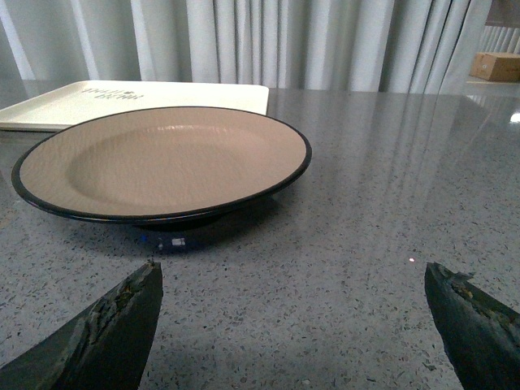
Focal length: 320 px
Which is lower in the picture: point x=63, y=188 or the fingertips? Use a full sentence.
The fingertips are lower in the picture.
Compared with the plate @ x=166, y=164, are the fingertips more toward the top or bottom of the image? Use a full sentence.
The fingertips are nearer the bottom of the image than the plate @ x=166, y=164.
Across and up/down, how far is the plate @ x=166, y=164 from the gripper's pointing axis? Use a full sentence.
To center the plate @ x=166, y=164 on the tool axis, the gripper moves 9.5cm to the left and 5.2cm down.
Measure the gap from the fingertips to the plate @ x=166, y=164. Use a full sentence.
From the end effector fingertips to the plate @ x=166, y=164 it is 22.5cm.
